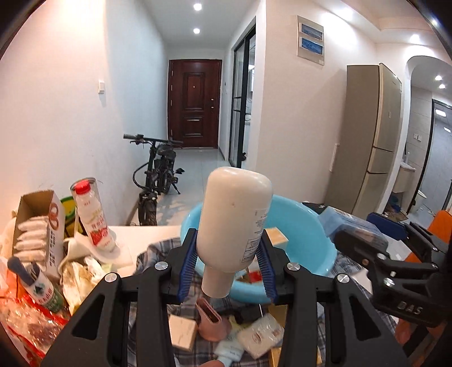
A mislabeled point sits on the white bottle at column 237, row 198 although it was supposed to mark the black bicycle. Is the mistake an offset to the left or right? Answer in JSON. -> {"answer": "right"}
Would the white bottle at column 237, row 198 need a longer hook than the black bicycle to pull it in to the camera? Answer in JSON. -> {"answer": "no"}
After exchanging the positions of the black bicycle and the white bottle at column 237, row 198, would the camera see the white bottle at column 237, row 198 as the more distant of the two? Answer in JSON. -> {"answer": "yes"}
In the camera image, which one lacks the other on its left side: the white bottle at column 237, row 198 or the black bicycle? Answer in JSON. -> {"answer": "the black bicycle"}
